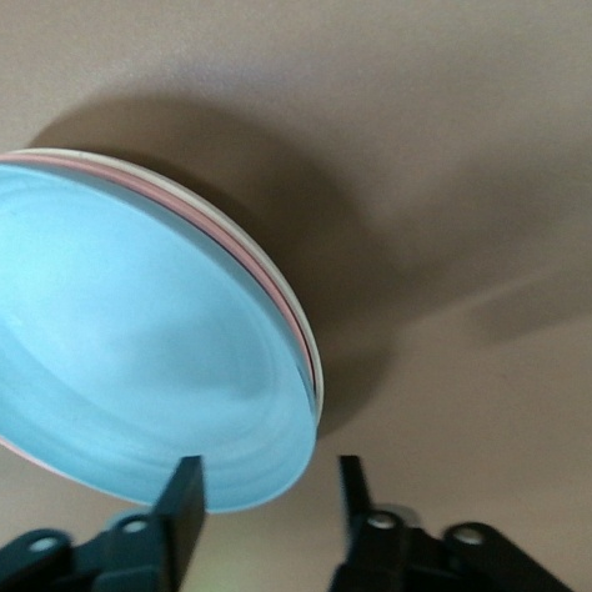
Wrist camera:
Query: Looking at this frame, how far are the fingertips from the blue plate at <84, 324>?
Result: 12.5cm.
